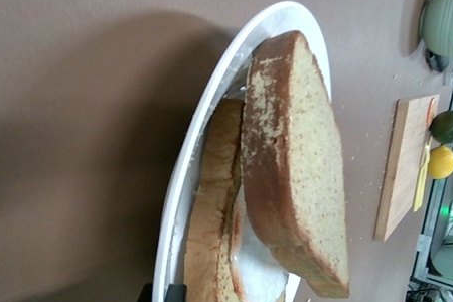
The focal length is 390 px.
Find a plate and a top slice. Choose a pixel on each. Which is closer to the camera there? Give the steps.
Plate: pixel (285, 16), depth ≈ 17.8 cm
Top slice: pixel (291, 144), depth ≈ 14.1 cm
Compare the depths: 14.1 < 17.8
Closer: top slice
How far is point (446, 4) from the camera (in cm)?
60.1
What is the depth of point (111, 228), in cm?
17.5
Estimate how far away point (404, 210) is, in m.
0.764
